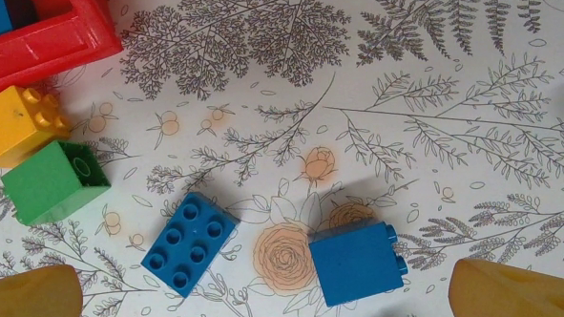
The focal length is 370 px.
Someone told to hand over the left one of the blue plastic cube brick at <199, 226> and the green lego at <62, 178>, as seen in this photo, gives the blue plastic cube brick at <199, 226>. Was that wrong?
Yes
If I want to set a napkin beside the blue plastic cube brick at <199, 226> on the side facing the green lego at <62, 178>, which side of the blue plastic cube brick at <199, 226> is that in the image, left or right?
Left
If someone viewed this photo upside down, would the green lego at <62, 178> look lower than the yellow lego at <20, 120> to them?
No
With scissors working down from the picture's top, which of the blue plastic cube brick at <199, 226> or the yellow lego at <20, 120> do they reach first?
The yellow lego
